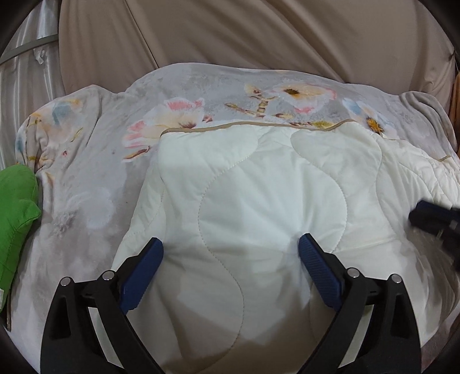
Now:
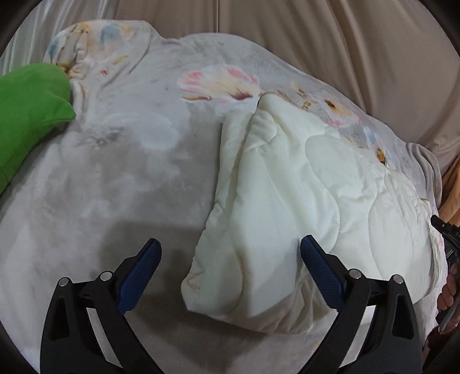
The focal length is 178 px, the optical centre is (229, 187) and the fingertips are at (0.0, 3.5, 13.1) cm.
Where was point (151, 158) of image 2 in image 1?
[92, 239]
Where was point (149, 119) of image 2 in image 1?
[95, 195]
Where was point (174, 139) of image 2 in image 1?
[109, 213]
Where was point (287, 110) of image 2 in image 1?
[174, 151]
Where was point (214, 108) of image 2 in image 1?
[150, 159]
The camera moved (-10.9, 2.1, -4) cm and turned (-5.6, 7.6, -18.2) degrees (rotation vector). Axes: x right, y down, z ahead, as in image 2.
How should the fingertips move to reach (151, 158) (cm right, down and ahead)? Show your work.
Match in image 1: (92, 239)
Lens distortion: too large to triangulate
Estimated depth ≈ 17.8 cm
Right of the camera ≈ -8.5 cm
Down from the camera ≈ -3.1 cm
Offset = (right, down, depth) - fingertips = (-8.5, -3.1, 17.8) - (0.0, 3.5, 13.1) = (-8.5, -6.6, 4.7) cm
Between the fingers? no
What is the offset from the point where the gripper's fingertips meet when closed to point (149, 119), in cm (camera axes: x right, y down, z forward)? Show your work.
Match in image 1: (95, 195)
Lens distortion: too large to triangulate
Estimated depth ≈ 22.3 cm
Right of the camera ≈ -11.5 cm
Down from the camera ≈ -9.7 cm
Offset = (right, down, depth) - fingertips = (-11.5, -9.7, 22.3) - (0.0, 3.5, 13.1) = (-11.5, -13.2, 9.2) cm
Between the fingers? no
